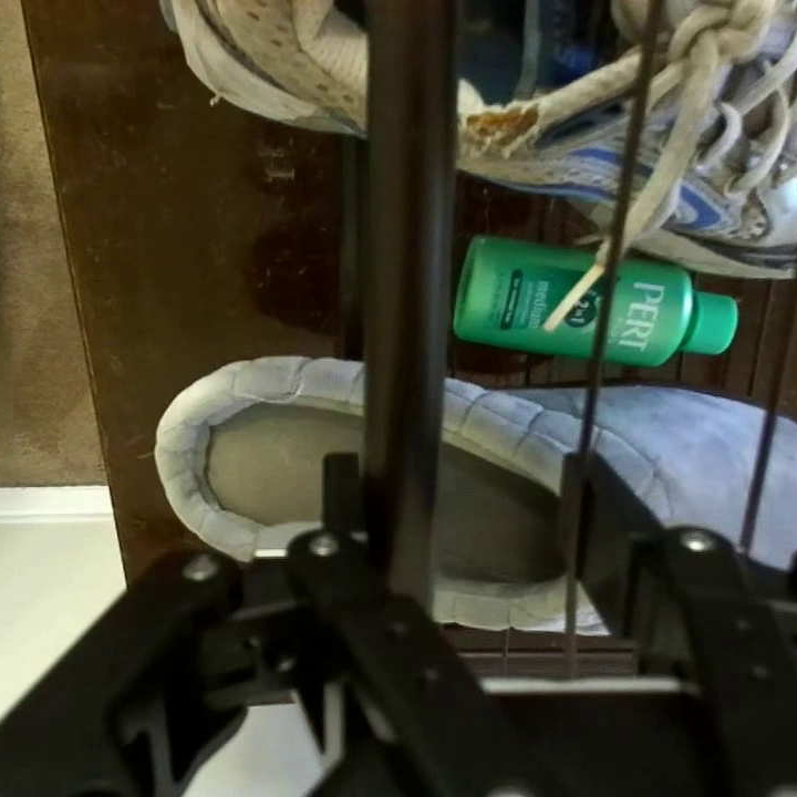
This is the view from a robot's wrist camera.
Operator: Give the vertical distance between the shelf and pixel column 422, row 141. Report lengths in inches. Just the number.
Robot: 12.4
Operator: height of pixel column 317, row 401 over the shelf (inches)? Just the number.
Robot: 7.6
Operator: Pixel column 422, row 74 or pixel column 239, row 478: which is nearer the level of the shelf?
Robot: pixel column 239, row 478
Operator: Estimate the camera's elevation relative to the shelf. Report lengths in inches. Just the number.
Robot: 17.6
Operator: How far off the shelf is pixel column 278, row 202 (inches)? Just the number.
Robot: 0.0
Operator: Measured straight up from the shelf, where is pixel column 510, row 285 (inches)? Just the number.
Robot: 6.6
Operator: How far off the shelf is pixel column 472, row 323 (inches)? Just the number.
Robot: 6.5
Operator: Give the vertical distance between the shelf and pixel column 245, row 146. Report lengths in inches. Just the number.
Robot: 0.0
